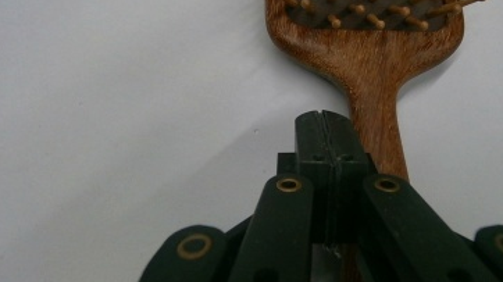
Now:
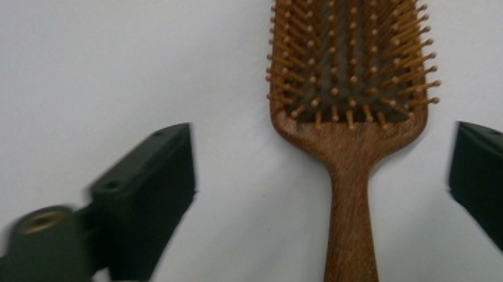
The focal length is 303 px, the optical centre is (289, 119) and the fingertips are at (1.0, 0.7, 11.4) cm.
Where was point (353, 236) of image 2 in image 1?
[385, 167]
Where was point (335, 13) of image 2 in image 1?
out of view
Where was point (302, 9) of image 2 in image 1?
out of view
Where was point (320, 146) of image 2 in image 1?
[333, 57]
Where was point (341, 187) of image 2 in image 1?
[364, 107]
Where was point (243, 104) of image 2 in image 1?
[228, 21]
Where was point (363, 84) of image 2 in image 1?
out of view
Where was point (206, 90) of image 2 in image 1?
[179, 4]
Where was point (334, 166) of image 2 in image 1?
[353, 80]
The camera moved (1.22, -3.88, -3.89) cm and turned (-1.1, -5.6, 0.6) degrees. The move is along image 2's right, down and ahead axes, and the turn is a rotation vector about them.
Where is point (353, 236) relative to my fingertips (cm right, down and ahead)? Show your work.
Match in image 1: (385, 167)
Lens distortion: small
Without the rotation = (385, 167) rotated by (1.1, 5.6, -0.6) degrees = (419, 162)
Disparity in y = 162 - 236 = -74 px
Pixels from centre = 162 - 119 = 43 px
Depth = (focal length * move down - pixels from centre * move ahead) / disparity = (303 * (-3.88) - 43 * (-3.89)) / (-74) = (-1175.64 - (-167.27)) / (-74) = -1008.37 / (-74) = 13.6 cm
Right of the camera = (x - centre x) * depth / focal length = (353 - 289) * 13.6 / 303 = 2.9 cm
Down from the camera = (y - centre y) * depth / focal length = (236 - 119) * 13.6 / 303 = 5.3 cm
From the fingertips = (right, down, depth) - fingertips = (2.9, 5.3, 13.6) - (1.0, 0.7, 11.4) = (1.9, 4.6, 2.2) cm
If I closed now, would that point be between the fingertips? no
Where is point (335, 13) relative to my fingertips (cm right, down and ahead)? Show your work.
Match in image 1: out of view, so can't triangulate
Estimated depth: about 16.4 cm
Right of the camera = (x - centre x) * depth / focal length = (335 - 289) * 16.4 / 303 = 2.5 cm
Down from the camera = (y - centre y) * depth / focal length = (13 - 119) * 16.4 / 303 = -5.7 cm
From the fingertips = (right, down, depth) - fingertips = (2.5, -5.7, 16.4) - (1.0, 0.7, 11.4) = (1.5, -6.4, 5.0) cm
If I closed now, would that point be between the fingertips? no
